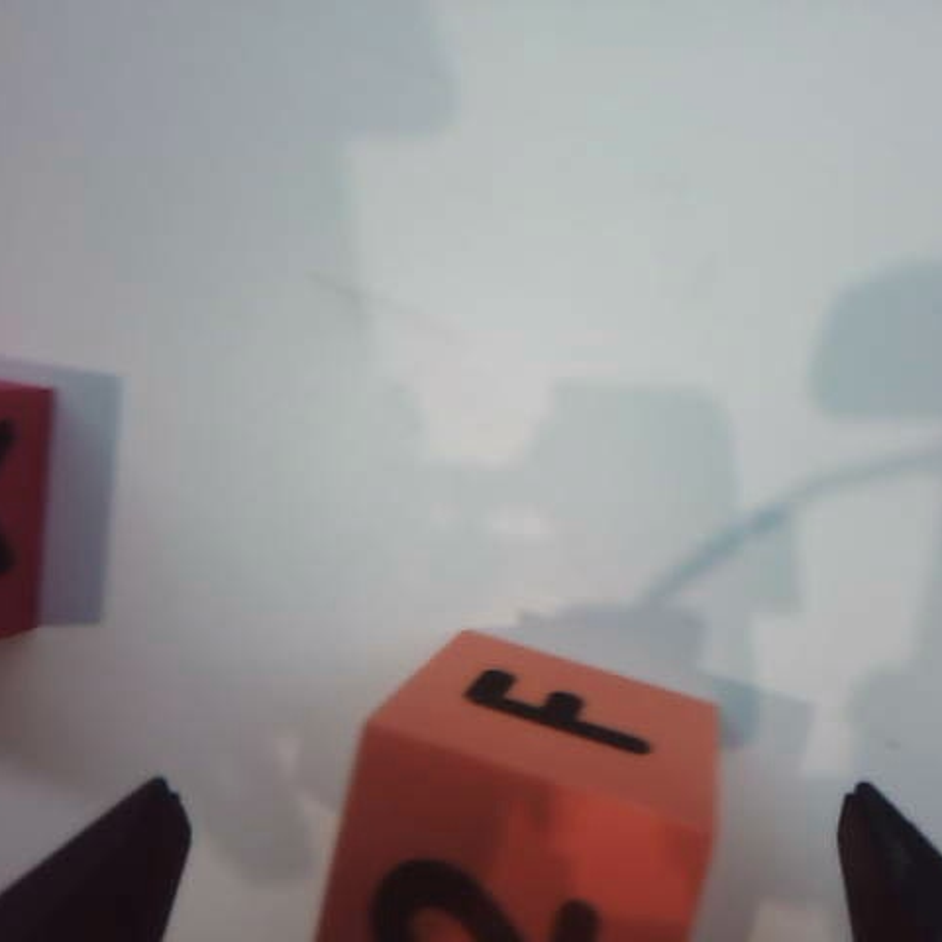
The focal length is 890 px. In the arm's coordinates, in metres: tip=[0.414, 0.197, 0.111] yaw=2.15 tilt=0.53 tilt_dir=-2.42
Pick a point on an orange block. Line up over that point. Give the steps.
Orange block: at (532, 799)
Where the gripper would land: (580, 671)
Error right in the image ≈ -0.002 m
Error up in the image ≈ -0.009 m
Image right, in the arm's axes = (cos(yaw), sin(yaw)) = (cos(2.15), sin(2.15)) = (-0.547, 0.837)
Image up, in the arm's axes = (-sin(yaw), cos(yaw)) = (-0.837, -0.547)
Move = error right × image right + error up × image up = -0.002 × (-0.547, 0.837) + (-0.009) × (-0.837, -0.547) = (0.009, 0.003) m
Target = tip + move = (0.414, 0.197) + (0.009, 0.003) = (0.423, 0.200) m
Length of the move = √(0.009² + 0.003²) = 0.009 m
Lined up to begin with (within 0.02 m)? 0.009 < 0.02, so yes
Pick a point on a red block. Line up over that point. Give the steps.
Red block: at (4, 417)
Where the gripper would land: (580, 671)
Error right in the image ≈ -0.112 m
Error up in the image ≈ 0.043 m
Image right, in the arm's axes = (cos(yaw), sin(yaw)) = (cos(2.15), sin(2.15)) = (-0.547, 0.837)
Image up, in the arm's axes = (-sin(yaw), cos(yaw)) = (-0.837, -0.547)
Move = error right × image right + error up × image up = -0.112 × (-0.547, 0.837) + 0.043 × (-0.837, -0.547) = (0.025, -0.117) m
Target = tip + move = (0.414, 0.197) + (0.025, -0.117) = (0.439, 0.080) m
Length of the move = √(0.025² + (-0.117)²) = 0.120 m
Lined up to begin with (within 0.02 m)? 0.120 ≥ 0.02, so no
